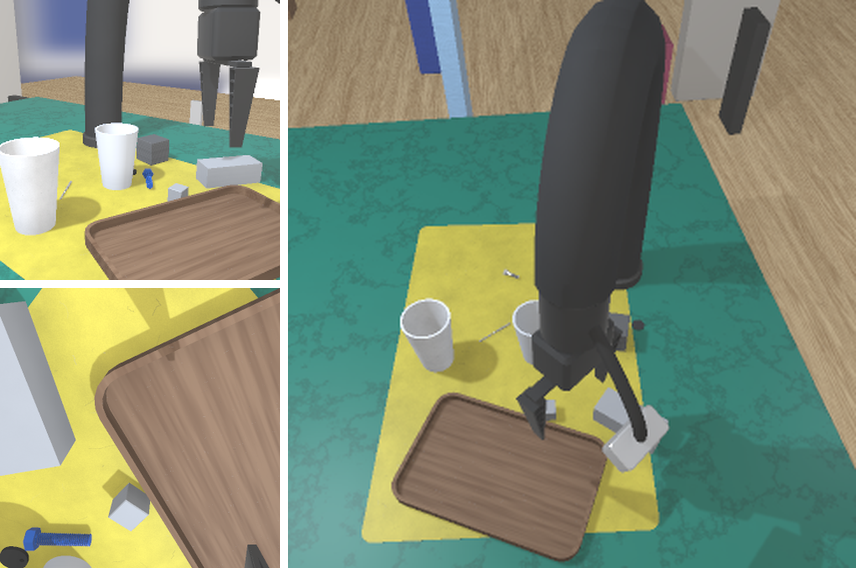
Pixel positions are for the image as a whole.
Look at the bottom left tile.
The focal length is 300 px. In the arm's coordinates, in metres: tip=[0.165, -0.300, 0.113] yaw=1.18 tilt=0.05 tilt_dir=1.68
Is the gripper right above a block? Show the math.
Block: at (129, 506)
Going straight down, the gripper lands at: (139, 442)
Error right in the picture ≈ -0.007 m
Error up in the picture ≈ -0.043 m
Picture right, in the arm's axes = (cos(yaw), sin(yaw)) = (cos(1.18), sin(1.18)) = (0.381, 0.925)
Picture up, in the arm's axes = (-sin(yaw), cos(yaw)) = (-0.925, 0.381)
Move = error right × picture right + error up × picture up = -0.007 × (0.381, 0.925) + (-0.043) × (-0.925, 0.381) = (0.037, -0.023) m
Target = tip + move = (0.165, -0.300) + (0.037, -0.023) = (0.202, -0.323) m
Distance to move = √(0.037² + (-0.023)²) = 0.044 m
Lined up (within 0.02 m)? 0.044 ≥ 0.02, so no
